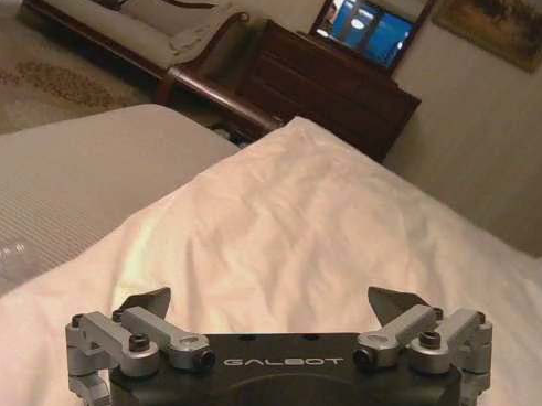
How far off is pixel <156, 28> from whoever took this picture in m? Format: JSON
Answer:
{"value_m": 3.34}
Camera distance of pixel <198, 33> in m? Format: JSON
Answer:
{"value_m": 2.85}
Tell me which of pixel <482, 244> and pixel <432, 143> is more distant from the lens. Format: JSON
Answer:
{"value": "pixel <432, 143>"}
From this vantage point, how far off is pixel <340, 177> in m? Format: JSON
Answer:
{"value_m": 1.17}
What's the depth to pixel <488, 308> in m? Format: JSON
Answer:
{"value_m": 0.86}
